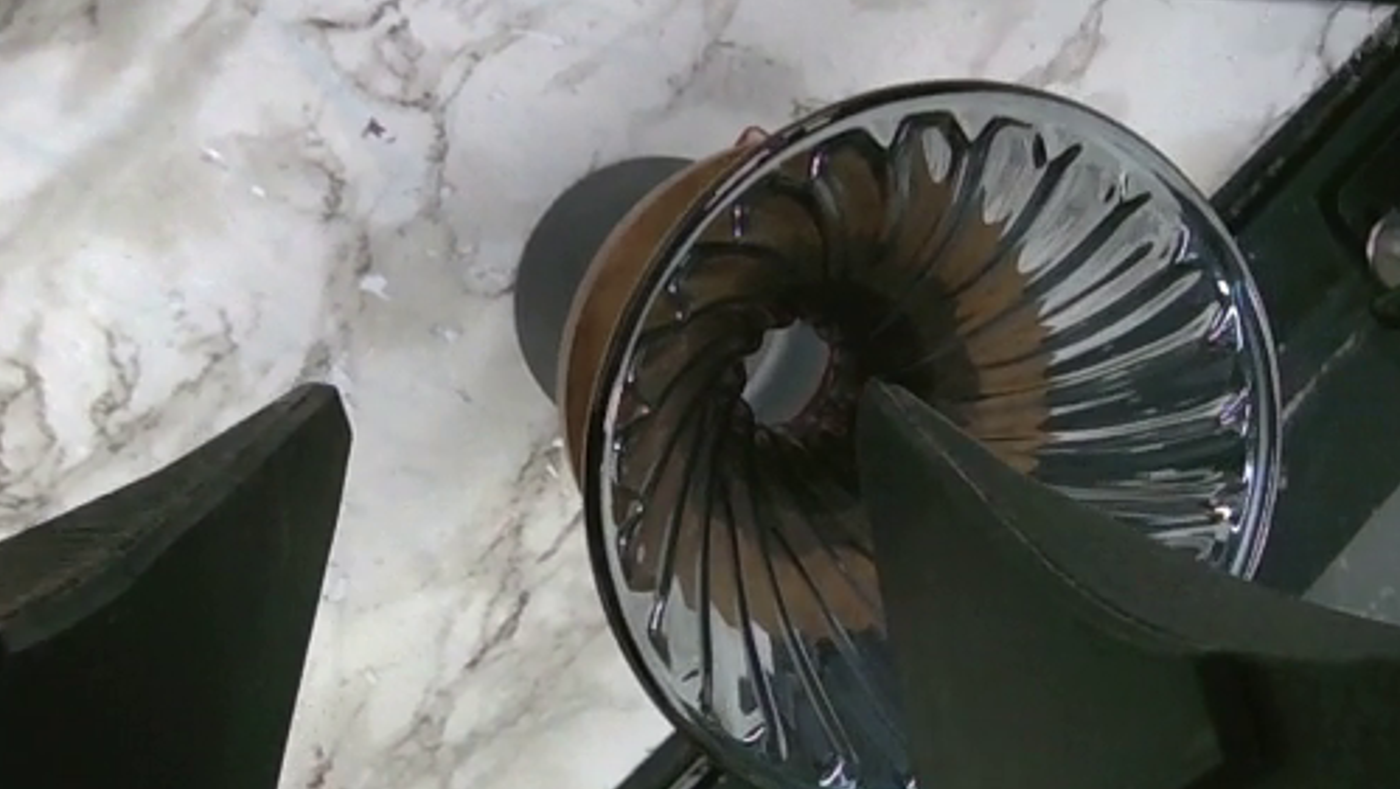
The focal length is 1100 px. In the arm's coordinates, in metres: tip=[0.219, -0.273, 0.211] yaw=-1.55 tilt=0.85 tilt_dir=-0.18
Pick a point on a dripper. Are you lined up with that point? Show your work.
Dripper: pixel (980, 321)
Where the gripper would land, going straight down: (602, 411)
Error right in the picture ≈ 0.075 m
Error up in the picture ≈ 0.008 m
Picture right, in the arm's axes = (cos(yaw), sin(yaw)) = (cos(-1.55), sin(-1.55)) = (0.021, -1.000)
Picture up, in the arm's axes = (-sin(yaw), cos(yaw)) = (1.000, 0.021)
Move = error right × picture right + error up × picture up = 0.075 × (0.021, -1.000) + 0.008 × (1.000, 0.021) = (0.010, -0.075) m
Goal = tip + move = (0.219, -0.273) + (0.010, -0.075) = (0.229, -0.348) m
Distance to move = √(0.010² + (-0.075)²) = 0.076 m
Lined up (within 0.02 m)? 0.076 ≥ 0.02, so no
